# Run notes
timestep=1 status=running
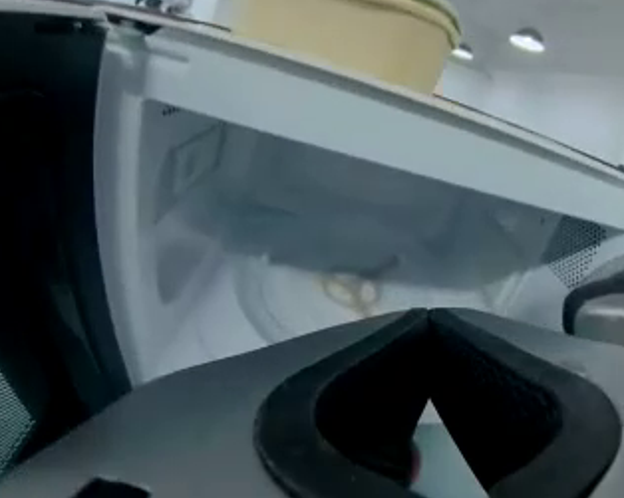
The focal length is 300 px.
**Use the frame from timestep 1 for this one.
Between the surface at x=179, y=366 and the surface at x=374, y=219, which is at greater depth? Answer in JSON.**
{"estimate": "surface at x=374, y=219"}

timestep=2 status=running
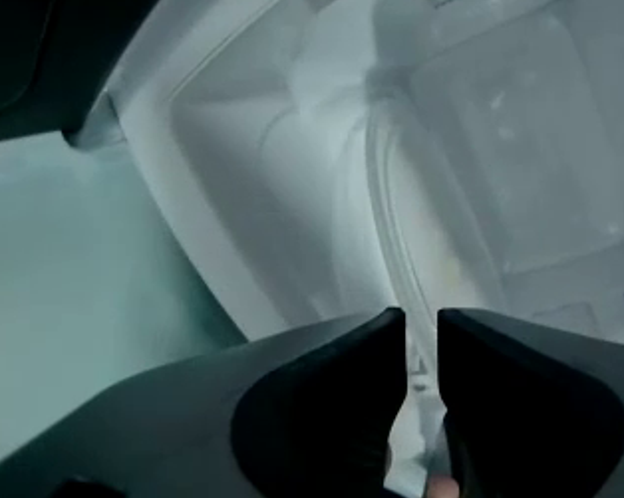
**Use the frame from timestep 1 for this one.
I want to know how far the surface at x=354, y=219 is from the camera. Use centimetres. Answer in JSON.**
{"estimate_cm": 43.4}

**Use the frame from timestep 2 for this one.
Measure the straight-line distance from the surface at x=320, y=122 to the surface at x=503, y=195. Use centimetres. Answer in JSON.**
{"estimate_cm": 25.1}

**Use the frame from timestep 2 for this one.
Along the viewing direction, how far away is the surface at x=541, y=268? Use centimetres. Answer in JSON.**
{"estimate_cm": 30.1}

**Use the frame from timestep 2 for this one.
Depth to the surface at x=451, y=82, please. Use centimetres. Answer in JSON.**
{"estimate_cm": 24.7}

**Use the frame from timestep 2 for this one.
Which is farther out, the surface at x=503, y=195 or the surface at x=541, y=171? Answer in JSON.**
{"estimate": "surface at x=503, y=195"}

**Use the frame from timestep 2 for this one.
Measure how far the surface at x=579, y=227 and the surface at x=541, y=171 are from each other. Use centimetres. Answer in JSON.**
{"estimate_cm": 8.4}

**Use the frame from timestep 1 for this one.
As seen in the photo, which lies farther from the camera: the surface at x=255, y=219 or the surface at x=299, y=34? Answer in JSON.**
{"estimate": "surface at x=255, y=219"}

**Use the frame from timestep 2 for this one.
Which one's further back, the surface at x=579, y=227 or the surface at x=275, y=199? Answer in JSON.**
{"estimate": "surface at x=579, y=227"}

